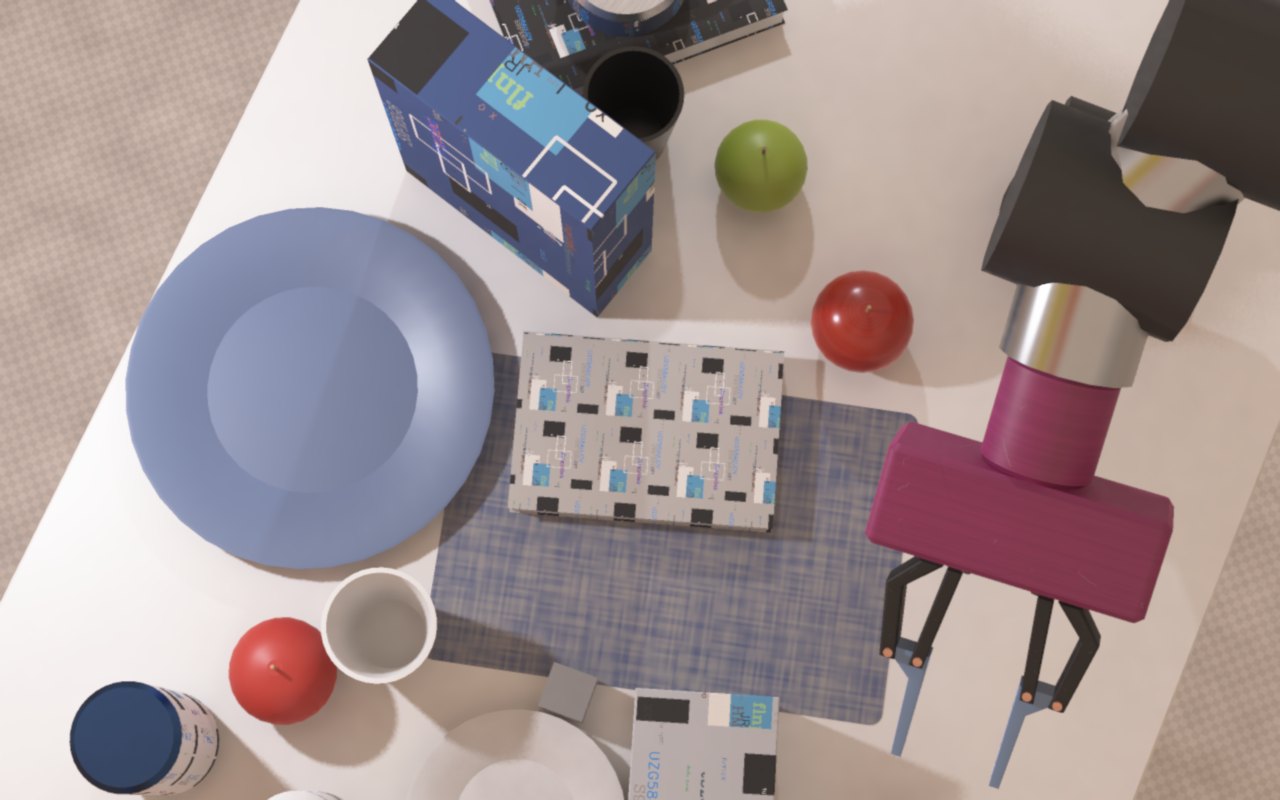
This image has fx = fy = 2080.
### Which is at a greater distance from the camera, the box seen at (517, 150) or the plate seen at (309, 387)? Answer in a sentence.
The more distant is the plate.

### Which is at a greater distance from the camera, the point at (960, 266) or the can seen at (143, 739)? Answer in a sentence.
The more distant is the point at (960, 266).

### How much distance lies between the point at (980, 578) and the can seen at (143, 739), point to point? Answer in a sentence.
They're about 1.8ft apart.

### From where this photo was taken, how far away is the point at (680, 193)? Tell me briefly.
Roughly 4.6ft.

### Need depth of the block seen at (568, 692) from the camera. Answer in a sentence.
It's roughly 4.3ft from the lens.

